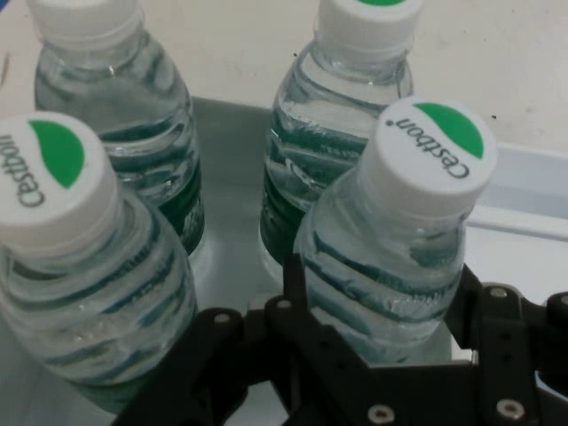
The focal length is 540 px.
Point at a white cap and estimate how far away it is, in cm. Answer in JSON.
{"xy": [59, 203], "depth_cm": 11.8}
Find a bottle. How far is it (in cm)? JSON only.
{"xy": [98, 293], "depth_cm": 15.0}
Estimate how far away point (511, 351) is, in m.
0.111
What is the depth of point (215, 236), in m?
0.324
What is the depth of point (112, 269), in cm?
14.7
